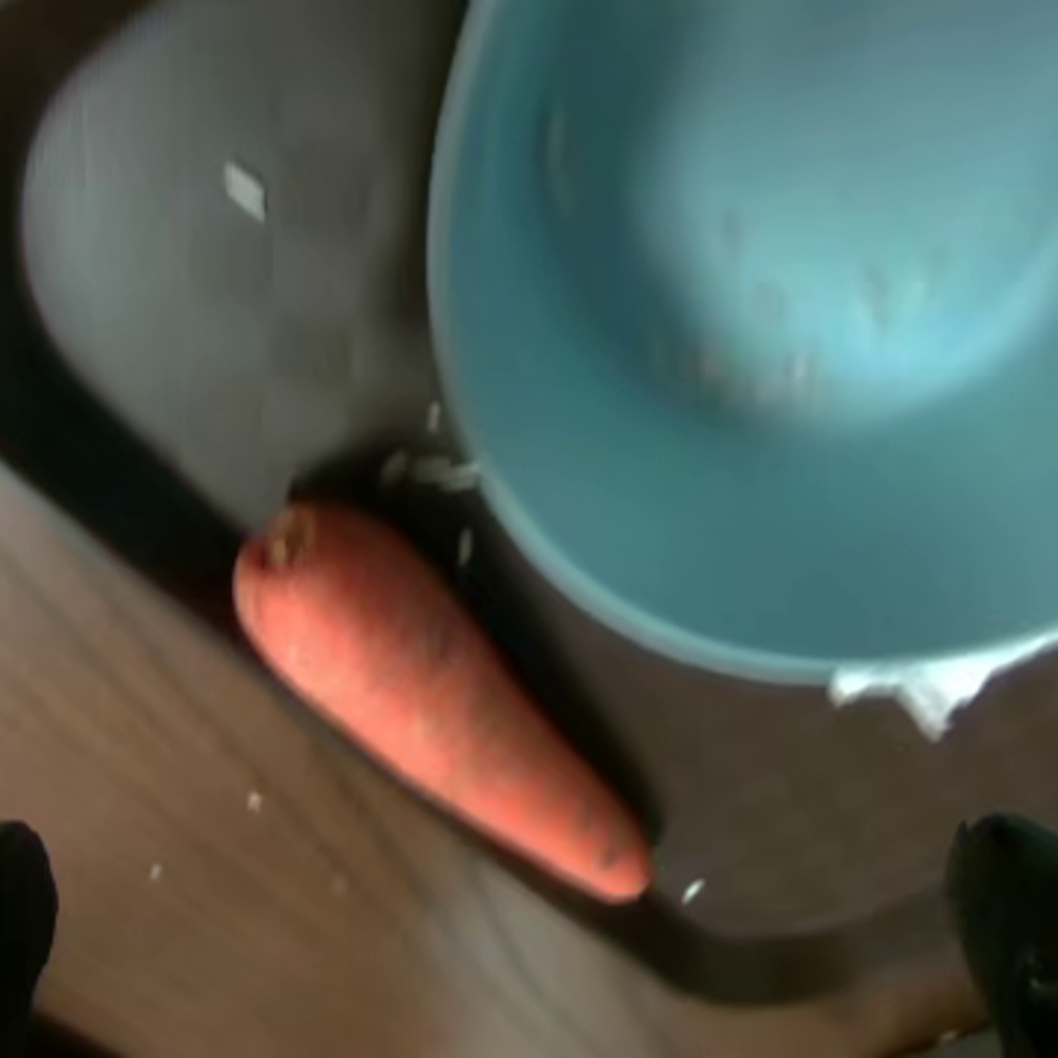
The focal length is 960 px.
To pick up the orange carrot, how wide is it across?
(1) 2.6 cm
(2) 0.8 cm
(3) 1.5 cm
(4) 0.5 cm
1
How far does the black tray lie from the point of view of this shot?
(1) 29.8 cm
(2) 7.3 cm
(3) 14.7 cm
3
